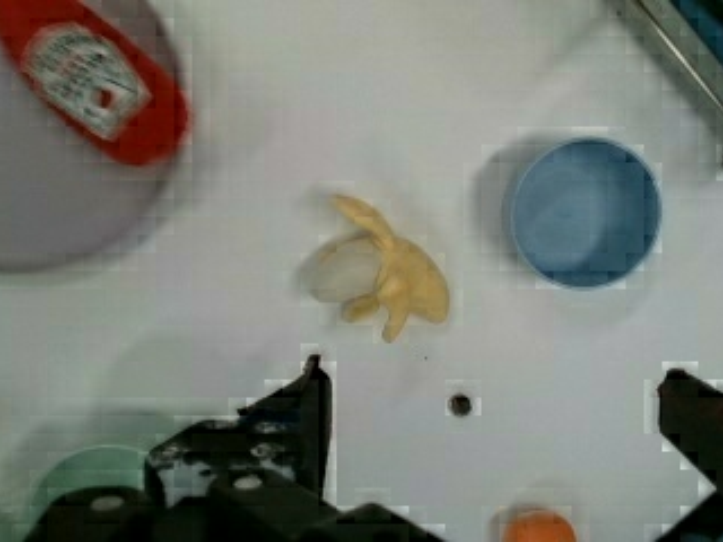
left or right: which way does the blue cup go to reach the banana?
left

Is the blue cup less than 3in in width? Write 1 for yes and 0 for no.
0

